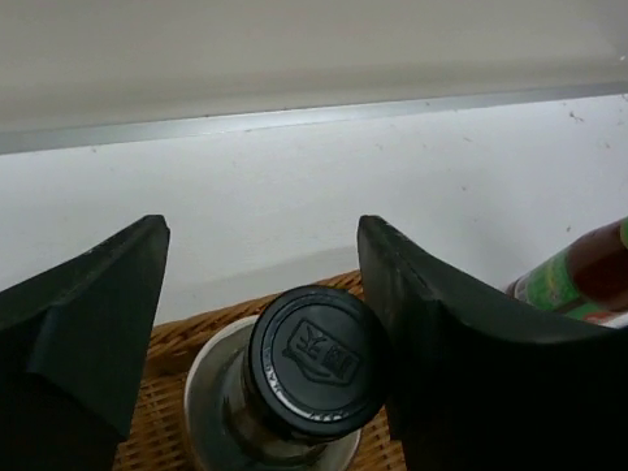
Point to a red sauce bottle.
(611, 268)
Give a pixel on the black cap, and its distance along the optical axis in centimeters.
(319, 361), 11 centimeters
